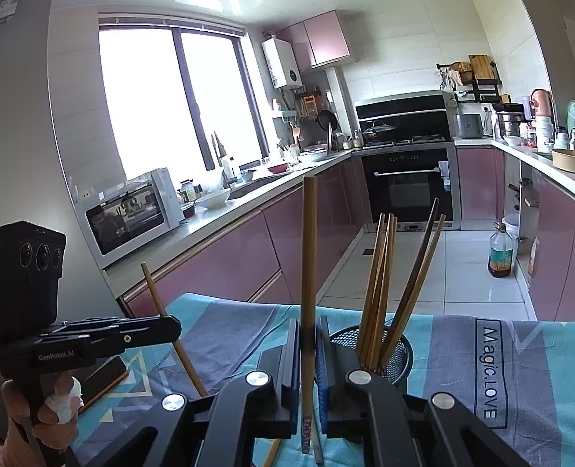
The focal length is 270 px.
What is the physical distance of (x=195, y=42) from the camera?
5.354ft

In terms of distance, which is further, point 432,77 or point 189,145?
point 432,77

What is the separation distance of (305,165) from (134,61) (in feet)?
4.507

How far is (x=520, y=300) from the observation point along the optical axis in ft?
3.343

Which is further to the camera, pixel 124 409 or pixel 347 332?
pixel 124 409

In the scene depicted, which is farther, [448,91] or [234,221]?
[448,91]

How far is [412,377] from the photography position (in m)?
0.246

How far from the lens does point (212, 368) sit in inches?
13.75

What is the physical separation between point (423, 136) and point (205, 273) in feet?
6.831

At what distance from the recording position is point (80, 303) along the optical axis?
47.9 centimetres

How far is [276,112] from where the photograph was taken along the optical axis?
7.205ft

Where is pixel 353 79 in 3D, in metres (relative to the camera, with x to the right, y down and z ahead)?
(0.626, -1.572, 2.360)

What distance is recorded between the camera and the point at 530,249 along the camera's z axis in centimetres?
110.9

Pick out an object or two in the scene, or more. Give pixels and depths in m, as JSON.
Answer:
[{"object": "holder", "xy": [392, 359], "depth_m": 0.208}]

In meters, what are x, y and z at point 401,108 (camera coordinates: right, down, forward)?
(1.015, -1.183, 2.148)

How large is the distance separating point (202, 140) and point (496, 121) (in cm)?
214.6

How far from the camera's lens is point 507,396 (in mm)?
166

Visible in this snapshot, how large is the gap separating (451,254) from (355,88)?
183.4 cm
